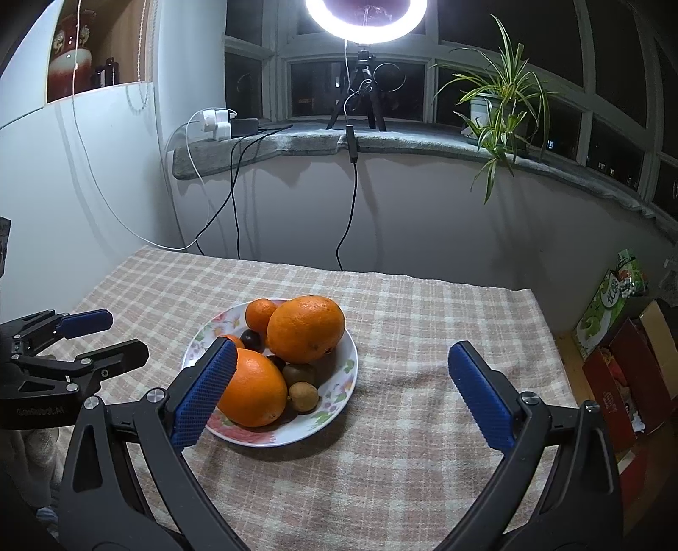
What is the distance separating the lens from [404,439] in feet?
0.624

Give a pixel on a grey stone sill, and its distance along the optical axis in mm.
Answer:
[296,140], 444 mm

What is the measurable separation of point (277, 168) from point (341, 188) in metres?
0.138

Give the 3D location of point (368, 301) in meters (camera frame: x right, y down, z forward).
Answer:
(0.038, 0.046, 0.352)

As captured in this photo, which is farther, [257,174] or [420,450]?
[257,174]

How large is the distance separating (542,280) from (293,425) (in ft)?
2.040

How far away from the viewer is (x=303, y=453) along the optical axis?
0.181m

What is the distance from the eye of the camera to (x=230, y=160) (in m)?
0.489

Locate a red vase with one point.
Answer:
(70,51)

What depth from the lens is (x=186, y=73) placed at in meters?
0.473

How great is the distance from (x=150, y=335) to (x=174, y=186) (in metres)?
0.444

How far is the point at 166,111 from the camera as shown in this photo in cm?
46.5

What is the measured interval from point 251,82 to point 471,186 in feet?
3.422

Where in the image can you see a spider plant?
(500,106)

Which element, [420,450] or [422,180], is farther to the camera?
[422,180]

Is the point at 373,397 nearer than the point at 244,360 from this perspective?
No

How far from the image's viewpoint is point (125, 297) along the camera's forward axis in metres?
0.341

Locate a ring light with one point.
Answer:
(364, 21)

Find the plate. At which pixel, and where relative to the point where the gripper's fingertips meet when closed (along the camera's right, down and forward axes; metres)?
(339, 381), offset (-0.003, 0.067, 0.094)

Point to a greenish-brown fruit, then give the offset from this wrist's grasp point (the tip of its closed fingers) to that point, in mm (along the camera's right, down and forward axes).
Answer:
(298,373), offset (-40, 60, 94)

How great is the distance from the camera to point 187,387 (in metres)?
0.070

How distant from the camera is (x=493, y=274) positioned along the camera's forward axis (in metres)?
0.521

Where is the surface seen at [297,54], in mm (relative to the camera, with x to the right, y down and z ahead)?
(-203, -985, 899)
